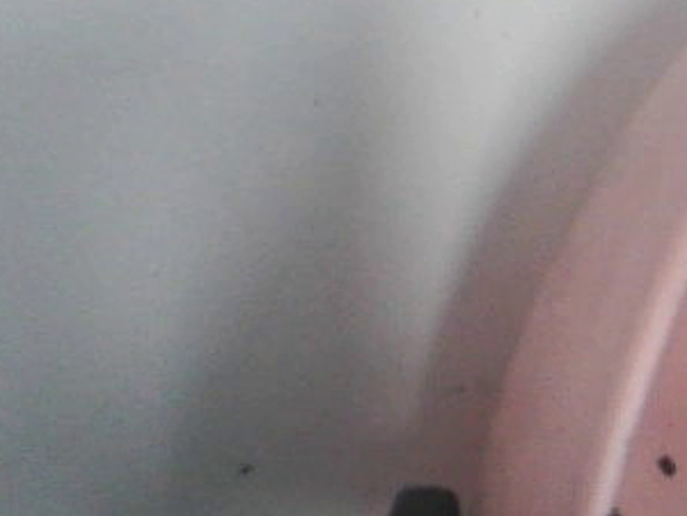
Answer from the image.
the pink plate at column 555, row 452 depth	3.5 in.
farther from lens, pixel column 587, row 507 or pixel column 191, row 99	Pixel column 191, row 99.
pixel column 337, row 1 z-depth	4.4 in.
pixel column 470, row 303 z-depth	4.7 in.
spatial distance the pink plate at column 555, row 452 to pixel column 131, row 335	1.6 in.
